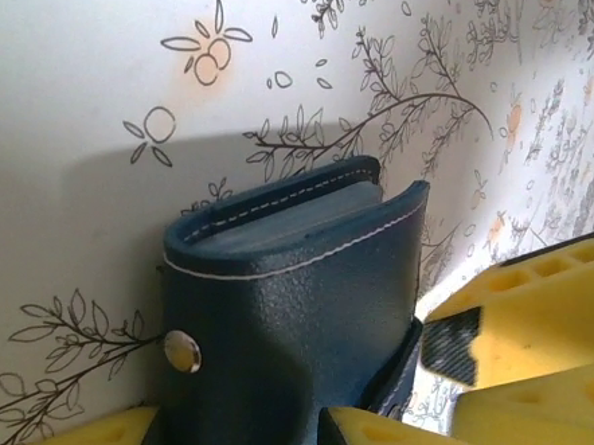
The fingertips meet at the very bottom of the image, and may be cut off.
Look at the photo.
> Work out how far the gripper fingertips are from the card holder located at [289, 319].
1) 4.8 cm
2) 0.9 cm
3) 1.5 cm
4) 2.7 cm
4) 2.7 cm
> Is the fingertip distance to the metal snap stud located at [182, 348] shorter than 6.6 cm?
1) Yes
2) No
1) Yes
